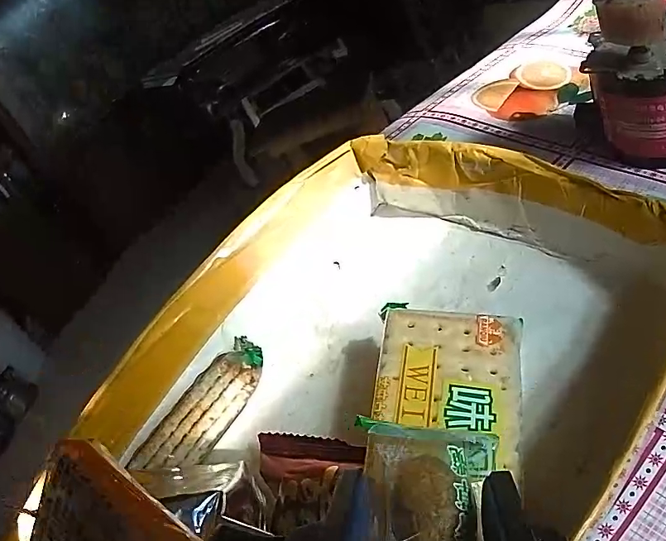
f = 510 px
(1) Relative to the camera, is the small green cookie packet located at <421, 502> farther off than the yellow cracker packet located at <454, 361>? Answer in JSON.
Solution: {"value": false}
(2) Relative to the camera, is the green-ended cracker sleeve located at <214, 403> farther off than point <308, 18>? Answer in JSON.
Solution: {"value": false}
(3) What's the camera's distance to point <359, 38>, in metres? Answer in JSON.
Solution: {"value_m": 1.712}
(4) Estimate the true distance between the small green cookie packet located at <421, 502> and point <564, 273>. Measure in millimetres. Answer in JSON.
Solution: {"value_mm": 123}
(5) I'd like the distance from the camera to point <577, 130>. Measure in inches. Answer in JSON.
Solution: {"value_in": 10.7}
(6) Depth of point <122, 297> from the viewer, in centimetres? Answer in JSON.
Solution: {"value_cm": 234.1}
